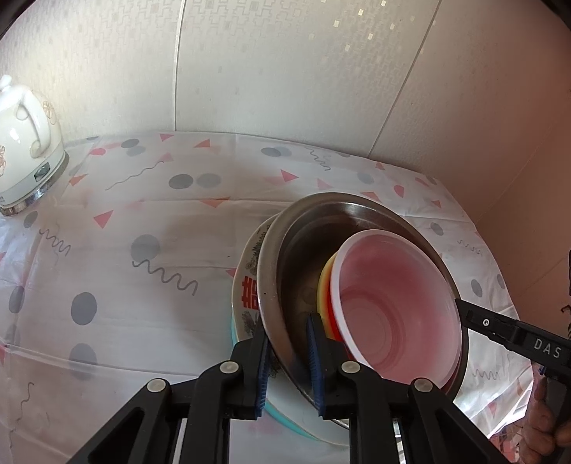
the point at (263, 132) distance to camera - 15.8in
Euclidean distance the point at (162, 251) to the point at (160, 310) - 2.3in
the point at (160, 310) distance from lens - 6.6in
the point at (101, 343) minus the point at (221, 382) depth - 2.7in
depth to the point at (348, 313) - 6.6in
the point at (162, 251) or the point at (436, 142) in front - the point at (162, 251)
